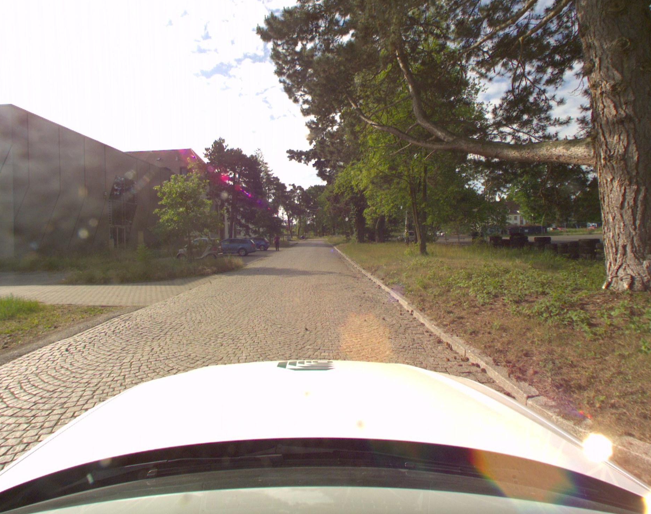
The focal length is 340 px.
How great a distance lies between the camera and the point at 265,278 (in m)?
12.2

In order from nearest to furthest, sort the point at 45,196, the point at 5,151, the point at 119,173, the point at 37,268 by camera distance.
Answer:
the point at 37,268 → the point at 5,151 → the point at 45,196 → the point at 119,173

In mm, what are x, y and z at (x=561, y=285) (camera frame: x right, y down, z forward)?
(4349, 499, 6746)

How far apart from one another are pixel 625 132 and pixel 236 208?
51391mm

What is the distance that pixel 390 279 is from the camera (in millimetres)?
10483

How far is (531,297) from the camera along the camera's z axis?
613 centimetres

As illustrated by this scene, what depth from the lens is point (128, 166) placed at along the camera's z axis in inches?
1284

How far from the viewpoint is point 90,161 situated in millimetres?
27033

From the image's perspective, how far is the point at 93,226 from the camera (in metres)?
27.5

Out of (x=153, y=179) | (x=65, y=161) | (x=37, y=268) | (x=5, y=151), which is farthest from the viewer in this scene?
(x=153, y=179)

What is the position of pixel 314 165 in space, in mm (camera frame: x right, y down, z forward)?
(-1260, -8979, 33079)

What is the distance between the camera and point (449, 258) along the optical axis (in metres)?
14.9

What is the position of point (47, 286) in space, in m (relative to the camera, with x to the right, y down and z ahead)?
(-9.33, 0.98, 10.78)

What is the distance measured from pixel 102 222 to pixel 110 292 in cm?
2370

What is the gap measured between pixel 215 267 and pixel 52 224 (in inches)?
666

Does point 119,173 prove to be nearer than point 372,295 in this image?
No

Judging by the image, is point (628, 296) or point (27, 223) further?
point (27, 223)

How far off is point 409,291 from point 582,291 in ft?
11.1

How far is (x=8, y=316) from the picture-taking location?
6682 mm

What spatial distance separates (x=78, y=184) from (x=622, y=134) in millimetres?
31746

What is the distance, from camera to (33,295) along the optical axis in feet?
29.8

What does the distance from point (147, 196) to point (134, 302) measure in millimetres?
33202

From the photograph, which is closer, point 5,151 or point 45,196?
point 5,151
